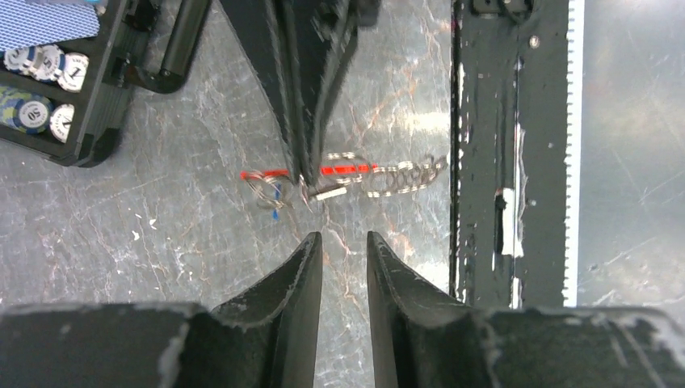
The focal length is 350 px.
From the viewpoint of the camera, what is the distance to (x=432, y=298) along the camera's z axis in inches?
3.16

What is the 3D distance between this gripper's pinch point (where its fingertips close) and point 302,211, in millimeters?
238

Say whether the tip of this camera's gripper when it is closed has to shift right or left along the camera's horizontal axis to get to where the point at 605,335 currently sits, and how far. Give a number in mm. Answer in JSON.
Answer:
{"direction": "right", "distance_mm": 25}

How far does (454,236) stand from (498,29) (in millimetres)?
224

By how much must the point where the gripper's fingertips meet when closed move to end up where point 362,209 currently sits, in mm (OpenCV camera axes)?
(17, -3, 231)

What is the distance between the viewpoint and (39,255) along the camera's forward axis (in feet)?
1.304

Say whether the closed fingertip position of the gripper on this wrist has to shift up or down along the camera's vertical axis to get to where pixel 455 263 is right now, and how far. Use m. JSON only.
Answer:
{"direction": "down", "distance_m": 0.055}

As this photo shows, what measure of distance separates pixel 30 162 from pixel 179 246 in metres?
0.199

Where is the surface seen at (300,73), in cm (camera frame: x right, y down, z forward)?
(-1.8, -4.5, 13.0)

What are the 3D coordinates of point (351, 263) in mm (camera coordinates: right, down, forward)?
(4, 74, 382)

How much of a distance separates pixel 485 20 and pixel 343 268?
305mm

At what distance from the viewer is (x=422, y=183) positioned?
1.236ft

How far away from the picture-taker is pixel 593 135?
0.365 meters

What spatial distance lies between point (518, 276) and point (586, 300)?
0.252ft

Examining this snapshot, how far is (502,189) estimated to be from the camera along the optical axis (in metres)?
0.372

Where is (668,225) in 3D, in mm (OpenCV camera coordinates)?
(335, 32, 363)

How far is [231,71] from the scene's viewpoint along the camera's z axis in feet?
1.254

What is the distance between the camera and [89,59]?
0.329 meters

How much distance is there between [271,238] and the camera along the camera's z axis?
385mm

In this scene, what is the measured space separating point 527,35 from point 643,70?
4.96 inches

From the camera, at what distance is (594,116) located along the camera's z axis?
364 millimetres

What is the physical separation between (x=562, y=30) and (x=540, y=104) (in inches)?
3.17
